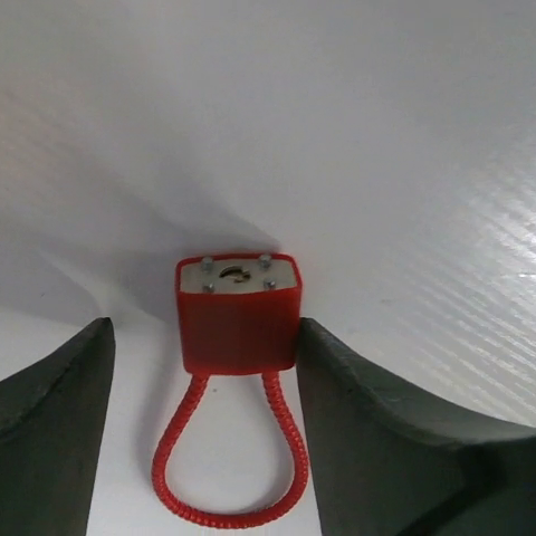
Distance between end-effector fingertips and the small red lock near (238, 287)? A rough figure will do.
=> around 1 inch
